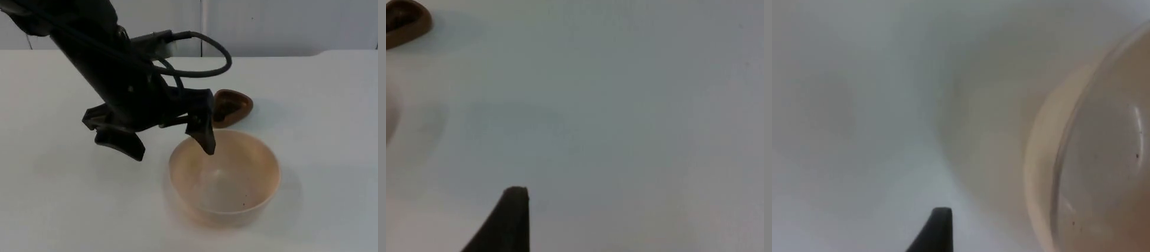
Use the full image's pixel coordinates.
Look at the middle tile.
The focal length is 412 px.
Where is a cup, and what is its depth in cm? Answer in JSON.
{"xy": [397, 23], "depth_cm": 57.7}
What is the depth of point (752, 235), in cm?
38.6
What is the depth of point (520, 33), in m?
0.584
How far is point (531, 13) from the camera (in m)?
0.611
